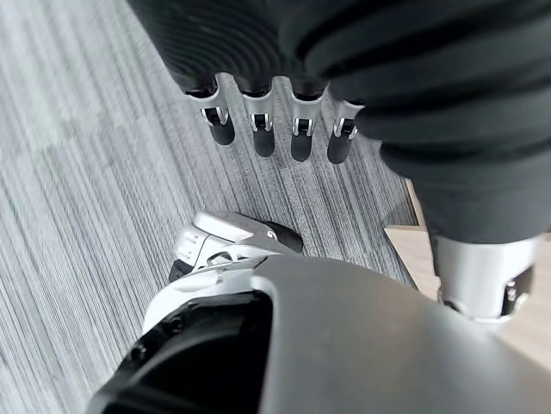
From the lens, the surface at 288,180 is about 61.3 cm away.
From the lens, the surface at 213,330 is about 7.3 cm away.
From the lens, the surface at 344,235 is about 61.9 cm away.
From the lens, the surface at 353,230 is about 62.1 cm away.
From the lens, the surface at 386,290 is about 8.2 cm away.
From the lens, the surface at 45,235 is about 57.9 cm away.
